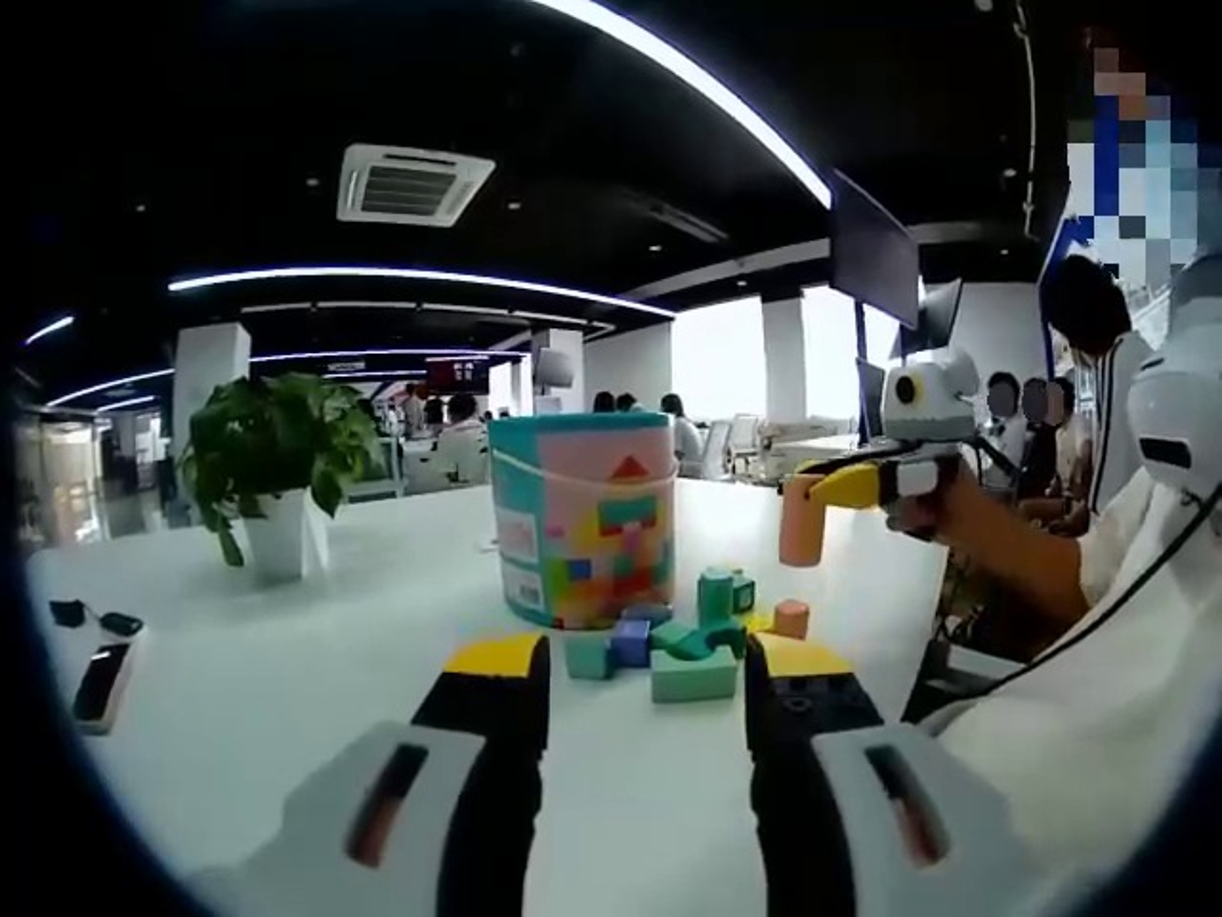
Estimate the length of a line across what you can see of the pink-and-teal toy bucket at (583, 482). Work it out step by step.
Actual size ≈ 17.1 cm
Edge pixels: (497, 523), (673, 518)
Size in pixels = √((673 - 497)² + (523 - 518)²) = 176 px
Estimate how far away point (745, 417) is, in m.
4.477
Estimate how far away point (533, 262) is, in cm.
407.4
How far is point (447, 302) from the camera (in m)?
4.621
